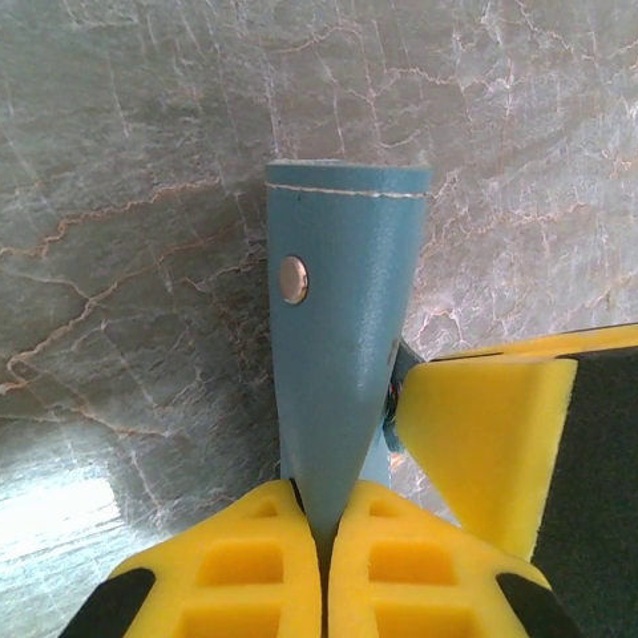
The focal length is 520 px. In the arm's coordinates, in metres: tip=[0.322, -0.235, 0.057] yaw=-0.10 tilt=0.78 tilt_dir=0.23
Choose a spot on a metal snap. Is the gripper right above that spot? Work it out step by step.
Metal snap: at (293, 278)
Going straight down, the gripper lands at: (195, 435)
Error right in the picture ≈ -0.012 m, ignoring height (the point only appears right of the landing spot because of the viewpoint)
Error up in the picture ≈ 0.044 m
Picture right, in the arm's axes = (cos(yaw), sin(yaw)) = (cos(-0.10), sin(-0.10)) = (0.995, -0.100)
Picture up, in the arm's axes = (-sin(yaw), cos(yaw)) = (0.100, 0.995)
Move = error right · picture right + error up · picture up = -0.012 · (0.995, -0.100) + 0.044 · (0.100, 0.995) = (-0.008, 0.045) m
New position = tip + move = (0.322, -0.235) + (-0.008, 0.045) = (0.314, -0.190) m
Length of the move = √((-0.008)² + 0.045²) = 0.046 m
Lined up (within 0.02 m)? 0.046 ≥ 0.02, so no
